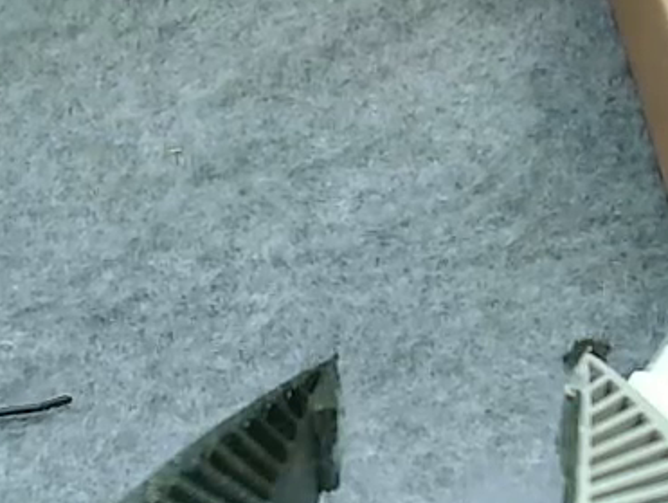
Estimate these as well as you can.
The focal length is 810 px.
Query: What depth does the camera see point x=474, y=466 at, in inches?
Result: 7.1 inches.
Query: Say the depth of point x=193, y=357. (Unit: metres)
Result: 0.201 metres.
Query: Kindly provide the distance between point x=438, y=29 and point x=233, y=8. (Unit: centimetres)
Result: 5.9 centimetres.
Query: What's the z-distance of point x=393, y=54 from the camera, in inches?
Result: 8.5 inches.
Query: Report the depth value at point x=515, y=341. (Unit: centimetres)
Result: 18.7 centimetres.
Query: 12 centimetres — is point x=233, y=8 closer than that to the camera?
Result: No.
